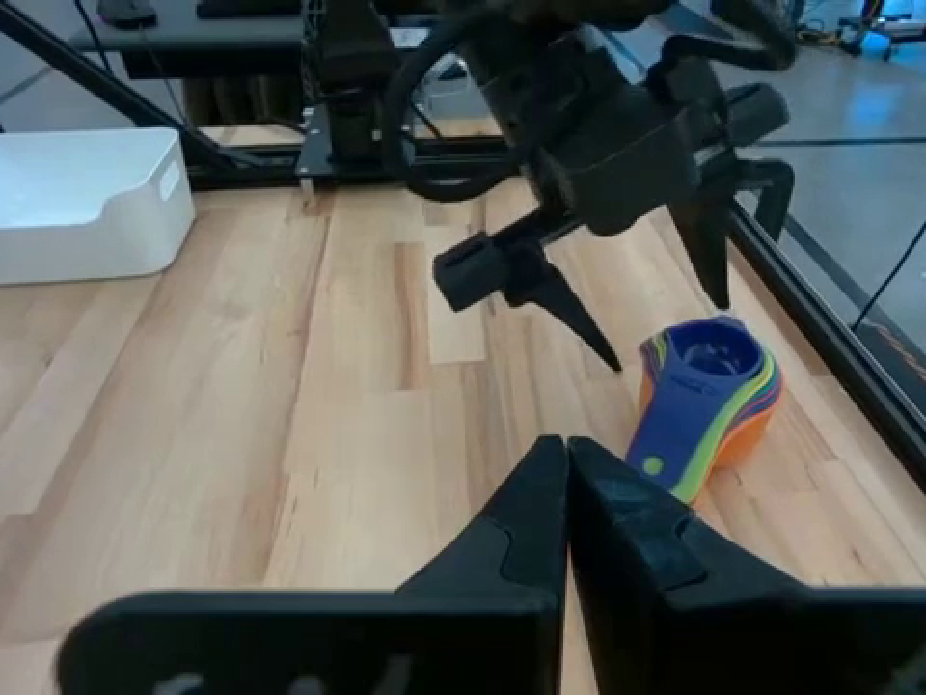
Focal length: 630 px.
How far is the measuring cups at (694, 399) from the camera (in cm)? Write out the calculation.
True size ≈ 8.0 cm
Endpoints: (643, 362), (756, 443)
Size in the image = √((756 - 643)² + (443 - 362)²) = 139 px
Depth = focal length × true size / size in the image = 630 × 8.0 / 139 = 36.3 cm
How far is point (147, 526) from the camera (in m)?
0.352
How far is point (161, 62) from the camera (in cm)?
89.9
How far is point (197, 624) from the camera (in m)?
0.035
